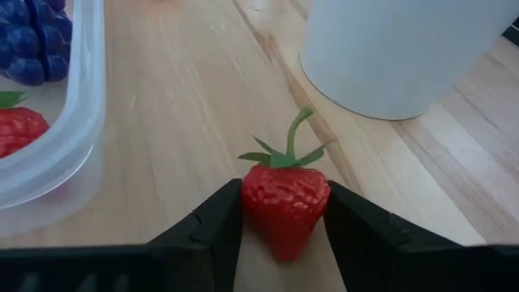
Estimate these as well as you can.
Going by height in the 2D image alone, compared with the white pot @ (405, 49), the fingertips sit lower.
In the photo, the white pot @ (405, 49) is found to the right of the gripper.
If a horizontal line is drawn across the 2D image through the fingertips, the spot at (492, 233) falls below it.
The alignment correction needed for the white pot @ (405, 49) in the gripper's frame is 5.2 cm right and 5.8 cm up.
